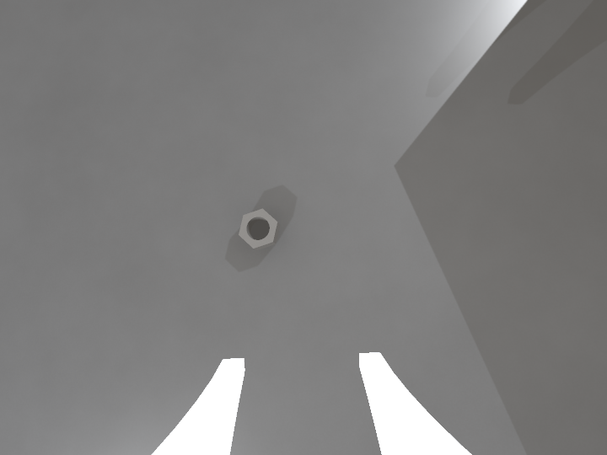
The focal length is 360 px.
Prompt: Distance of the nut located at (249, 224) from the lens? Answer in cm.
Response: 19.6 centimetres

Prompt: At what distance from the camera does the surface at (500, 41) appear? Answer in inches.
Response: 8.1 inches

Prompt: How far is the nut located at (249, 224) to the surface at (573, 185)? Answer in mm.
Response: 175 millimetres

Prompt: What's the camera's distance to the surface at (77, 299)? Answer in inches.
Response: 8.1 inches

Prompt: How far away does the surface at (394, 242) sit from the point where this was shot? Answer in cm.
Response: 19.4 centimetres

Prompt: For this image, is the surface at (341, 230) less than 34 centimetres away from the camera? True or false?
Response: True

